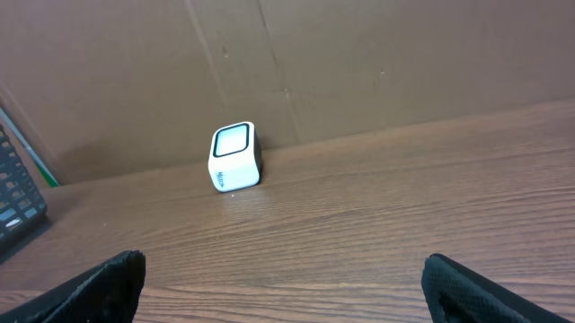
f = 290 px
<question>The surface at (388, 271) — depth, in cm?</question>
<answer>The camera is 29.6 centimetres from the surface at (388, 271).</answer>
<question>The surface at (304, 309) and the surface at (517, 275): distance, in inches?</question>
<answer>7.7 inches</answer>
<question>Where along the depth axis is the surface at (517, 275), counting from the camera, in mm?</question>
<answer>254 millimetres or so.</answer>
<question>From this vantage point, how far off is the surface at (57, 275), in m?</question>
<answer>Close to 0.458 metres.</answer>
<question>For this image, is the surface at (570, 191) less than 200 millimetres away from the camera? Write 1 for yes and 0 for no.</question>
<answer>0</answer>
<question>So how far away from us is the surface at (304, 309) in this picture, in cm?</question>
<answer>Somewhere near 28.5 centimetres.</answer>
